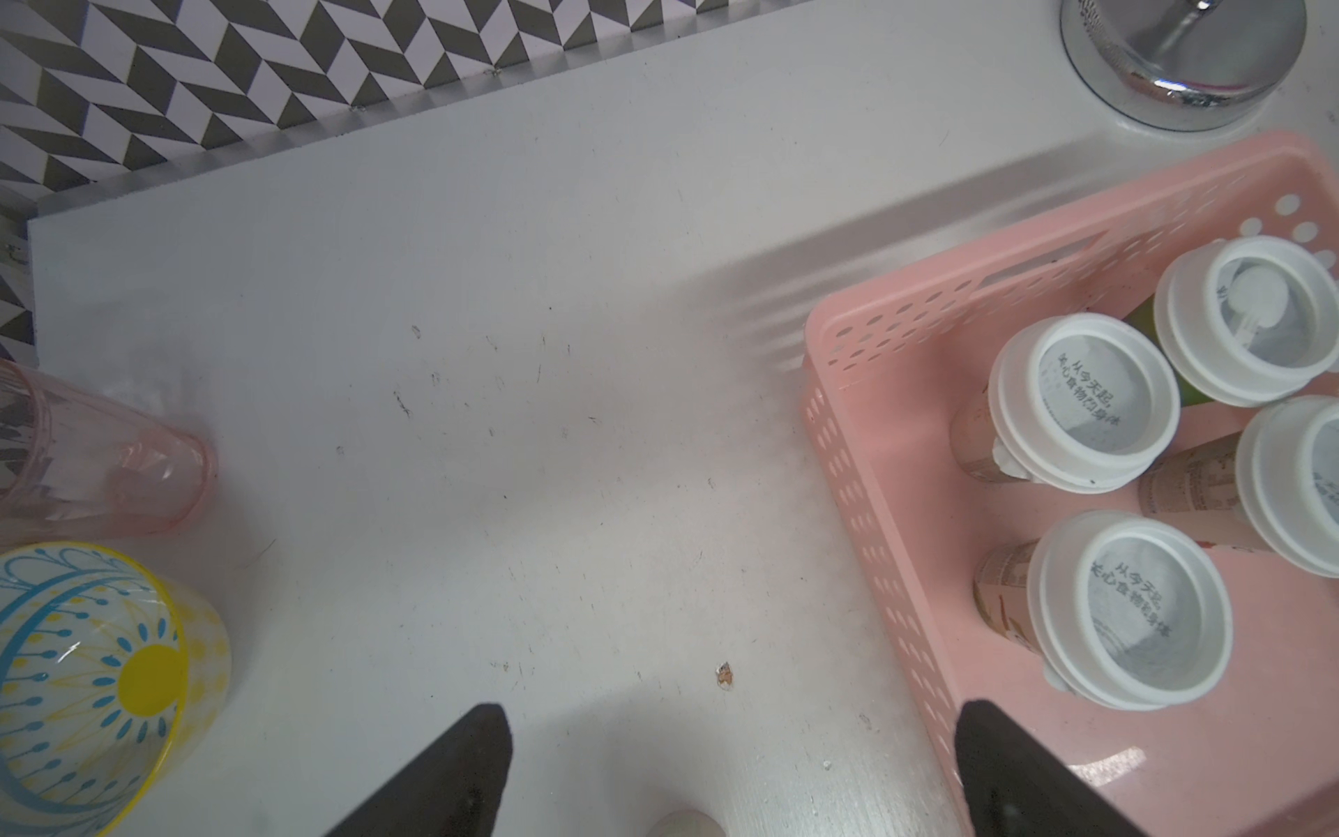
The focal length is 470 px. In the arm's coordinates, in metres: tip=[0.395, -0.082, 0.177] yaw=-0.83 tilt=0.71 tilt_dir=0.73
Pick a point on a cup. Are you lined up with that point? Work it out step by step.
Cup: pixel (1109, 597)
Going straight down, the gripper lands at: (696, 618)
Gap right in the picture ≈ 0.163 m
Gap up in the picture ≈ 0.014 m
Picture right, in the arm's axes = (cos(yaw), sin(yaw)) = (cos(-0.83), sin(-0.83)) = (0.675, -0.738)
Picture up, in the arm's axes = (-sin(yaw), cos(yaw)) = (0.738, 0.675)
Move = gap right × picture right + gap up × picture up = 0.163 × (0.675, -0.738) + 0.014 × (0.738, 0.675) = (0.120, -0.111) m
New position = tip + move = (0.395, -0.082) + (0.120, -0.111) = (0.515, -0.193) m
Distance to move = √(0.120² + (-0.111)²) = 0.163 m
Lined up (within 0.02 m)? 0.163 ≥ 0.02, so no
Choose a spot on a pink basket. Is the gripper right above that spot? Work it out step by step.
Pink basket: pixel (1220, 765)
Going straight down, the gripper lands at: (696, 618)
Gap right in the picture ≈ 0.266 m
Gap up in the picture ≈ -0.069 m
Picture right, in the arm's axes = (cos(yaw), sin(yaw)) = (cos(-0.83), sin(-0.83)) = (0.675, -0.738)
Picture up, in the arm's axes = (-sin(yaw), cos(yaw)) = (0.738, 0.675)
Move = gap right × picture right + gap up × picture up = 0.266 × (0.675, -0.738) + (-0.069) × (0.738, 0.675) = (0.129, -0.243) m
New position = tip + move = (0.395, -0.082) + (0.129, -0.243) = (0.524, -0.325) m
Distance to move = √(0.129² + (-0.243)²) = 0.275 m
Lined up (within 0.02 m)? 0.275 ≥ 0.02, so no
